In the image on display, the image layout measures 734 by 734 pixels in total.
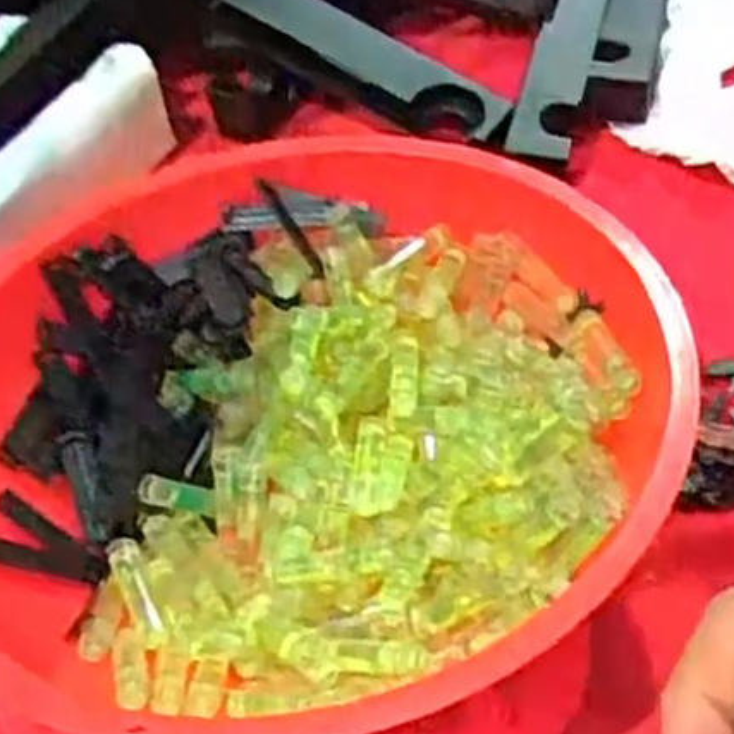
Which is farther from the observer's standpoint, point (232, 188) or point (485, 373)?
point (232, 188)

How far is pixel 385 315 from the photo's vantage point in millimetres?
469

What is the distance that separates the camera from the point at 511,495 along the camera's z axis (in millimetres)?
399

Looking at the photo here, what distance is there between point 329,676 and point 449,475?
0.080 metres

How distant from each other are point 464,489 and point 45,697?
14.4 centimetres

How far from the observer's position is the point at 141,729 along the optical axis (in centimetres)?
33.8

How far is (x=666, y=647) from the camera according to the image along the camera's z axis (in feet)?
1.293

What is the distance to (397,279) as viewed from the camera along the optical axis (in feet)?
1.572

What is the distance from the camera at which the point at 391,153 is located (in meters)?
0.477

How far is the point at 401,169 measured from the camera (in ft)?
1.564

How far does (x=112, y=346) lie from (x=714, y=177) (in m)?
0.274

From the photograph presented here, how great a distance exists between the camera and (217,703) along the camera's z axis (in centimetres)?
36.6

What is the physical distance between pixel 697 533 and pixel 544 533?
0.227 ft

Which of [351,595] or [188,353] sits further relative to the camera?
[188,353]

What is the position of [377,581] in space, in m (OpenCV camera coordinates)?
(0.004, 0.068, 0.395)

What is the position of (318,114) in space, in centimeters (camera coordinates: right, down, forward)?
(-2.3, -12.6, 63.3)

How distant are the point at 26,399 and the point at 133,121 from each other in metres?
0.214

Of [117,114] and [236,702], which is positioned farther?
[117,114]

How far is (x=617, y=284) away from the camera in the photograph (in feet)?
1.386

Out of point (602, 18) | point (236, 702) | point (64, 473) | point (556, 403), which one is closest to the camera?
point (236, 702)

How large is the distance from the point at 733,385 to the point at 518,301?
9.1 centimetres

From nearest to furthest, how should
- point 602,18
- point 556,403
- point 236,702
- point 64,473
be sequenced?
point 236,702
point 556,403
point 64,473
point 602,18

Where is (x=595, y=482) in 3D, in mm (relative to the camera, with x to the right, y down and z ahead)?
(73, 37, 389)
